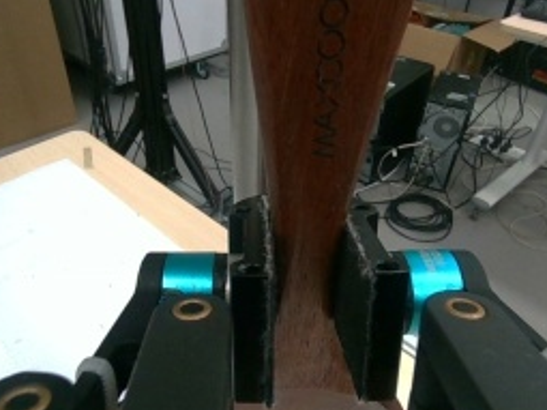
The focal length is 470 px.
The depth of the surface at 170,329 is 62 mm.
In this image, the depth of the wooden spoon seen at 309,123 is roughly 72 mm.
The surface at 3,39 is at a depth of 1690 mm.
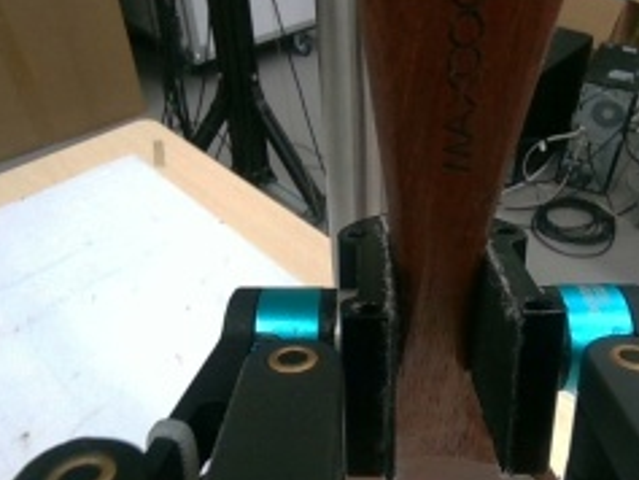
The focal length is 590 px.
The depth of the brown wooden utensil seen at 457,84 is 65 mm.
In this image, the depth of the surface at 246,203 is roughly 654 mm.
The surface at 144,152 is at a depth of 758 mm.
